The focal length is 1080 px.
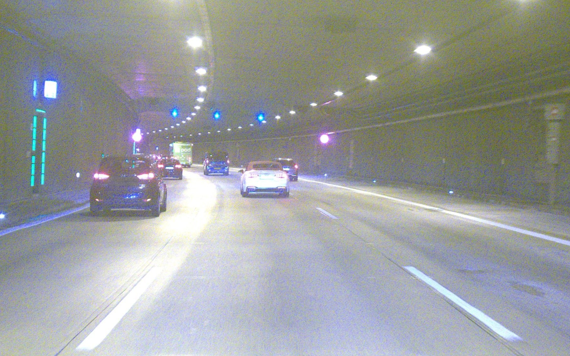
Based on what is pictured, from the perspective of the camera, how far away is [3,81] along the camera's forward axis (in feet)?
88.8

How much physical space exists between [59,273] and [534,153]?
25581mm

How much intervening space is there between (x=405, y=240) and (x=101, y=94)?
28.9 metres

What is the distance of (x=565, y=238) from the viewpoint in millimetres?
20847

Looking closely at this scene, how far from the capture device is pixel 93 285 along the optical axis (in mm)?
13025

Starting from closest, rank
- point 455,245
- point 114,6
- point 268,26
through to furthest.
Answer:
point 455,245
point 114,6
point 268,26

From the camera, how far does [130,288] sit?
41.9ft

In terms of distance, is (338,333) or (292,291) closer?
(338,333)

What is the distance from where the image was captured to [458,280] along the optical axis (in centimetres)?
1389

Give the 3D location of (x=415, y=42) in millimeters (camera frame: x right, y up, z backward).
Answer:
(3820, 3927, -31465)

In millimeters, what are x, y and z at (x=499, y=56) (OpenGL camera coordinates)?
(6754, 3806, -33971)

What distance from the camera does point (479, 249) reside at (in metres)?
18.5

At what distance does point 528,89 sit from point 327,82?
46.9 ft

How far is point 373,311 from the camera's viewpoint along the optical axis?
35.8ft

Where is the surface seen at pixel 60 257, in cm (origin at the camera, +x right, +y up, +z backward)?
(-342, -121, -1651)

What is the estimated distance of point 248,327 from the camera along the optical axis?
978cm

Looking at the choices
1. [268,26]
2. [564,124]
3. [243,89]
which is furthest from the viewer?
[243,89]

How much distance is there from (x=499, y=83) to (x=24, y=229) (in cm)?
2344

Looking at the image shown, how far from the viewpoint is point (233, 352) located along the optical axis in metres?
8.59

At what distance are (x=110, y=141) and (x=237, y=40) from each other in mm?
20521

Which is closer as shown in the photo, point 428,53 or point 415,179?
point 428,53

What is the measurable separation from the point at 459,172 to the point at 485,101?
641 centimetres

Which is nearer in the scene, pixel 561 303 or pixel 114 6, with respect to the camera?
pixel 561 303
